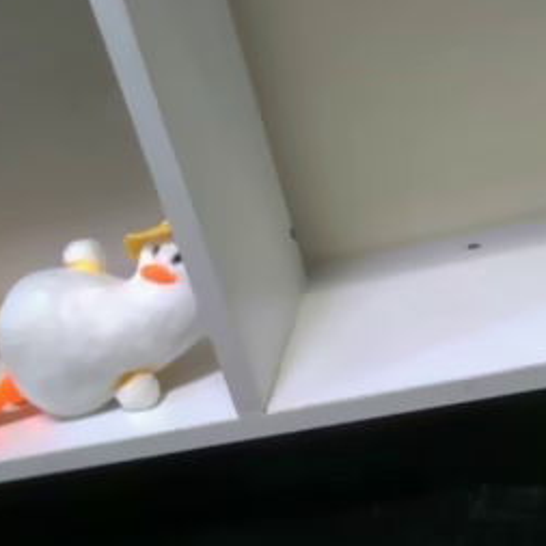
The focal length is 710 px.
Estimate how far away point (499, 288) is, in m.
0.377
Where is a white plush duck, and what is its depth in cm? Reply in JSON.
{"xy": [93, 329], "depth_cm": 34.0}
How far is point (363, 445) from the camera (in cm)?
43.8
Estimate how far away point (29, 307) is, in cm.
34.9
